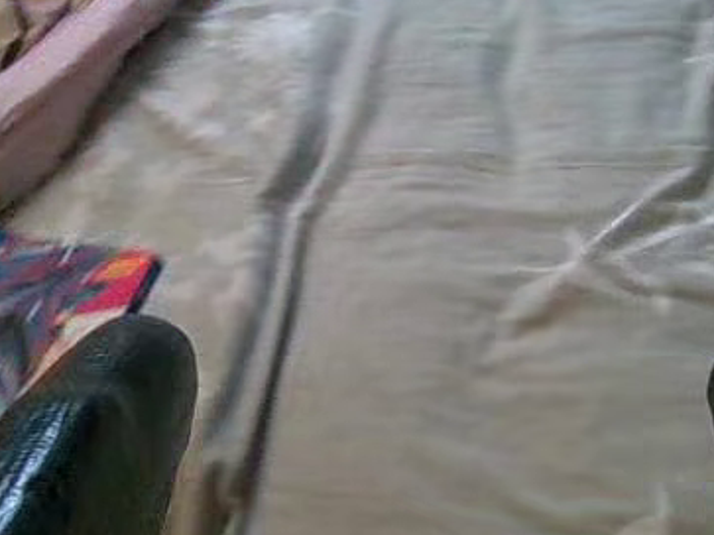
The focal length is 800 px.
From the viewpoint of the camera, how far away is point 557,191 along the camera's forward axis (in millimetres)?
542

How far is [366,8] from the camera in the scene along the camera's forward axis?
731mm

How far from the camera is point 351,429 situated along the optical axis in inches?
17.88

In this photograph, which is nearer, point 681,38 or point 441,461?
point 441,461

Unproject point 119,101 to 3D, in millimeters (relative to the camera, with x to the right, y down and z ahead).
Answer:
(-212, -147, 721)

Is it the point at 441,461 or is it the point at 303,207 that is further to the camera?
the point at 303,207

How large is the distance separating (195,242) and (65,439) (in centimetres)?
52.4

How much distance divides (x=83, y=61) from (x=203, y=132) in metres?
0.128

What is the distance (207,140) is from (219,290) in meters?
0.165

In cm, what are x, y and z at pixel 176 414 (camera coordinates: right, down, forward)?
(-2.3, 1.8, 9.8)

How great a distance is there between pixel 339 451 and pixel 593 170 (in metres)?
0.266

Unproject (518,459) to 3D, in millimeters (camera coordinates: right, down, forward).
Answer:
(86, 103, 417)

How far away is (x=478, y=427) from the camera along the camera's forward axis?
435 mm

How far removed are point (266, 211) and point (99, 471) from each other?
0.523 metres

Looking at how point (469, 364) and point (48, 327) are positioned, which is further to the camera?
point (48, 327)

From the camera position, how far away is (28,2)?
0.779 m

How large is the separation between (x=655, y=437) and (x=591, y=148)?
236 mm

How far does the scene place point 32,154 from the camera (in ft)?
2.175

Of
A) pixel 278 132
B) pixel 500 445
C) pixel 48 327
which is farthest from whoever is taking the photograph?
pixel 278 132

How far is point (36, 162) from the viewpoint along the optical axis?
665mm

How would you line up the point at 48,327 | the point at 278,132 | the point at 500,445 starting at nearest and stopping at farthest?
the point at 500,445 < the point at 48,327 < the point at 278,132

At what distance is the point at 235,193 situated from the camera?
0.609 m

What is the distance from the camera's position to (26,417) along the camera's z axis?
0.072 meters
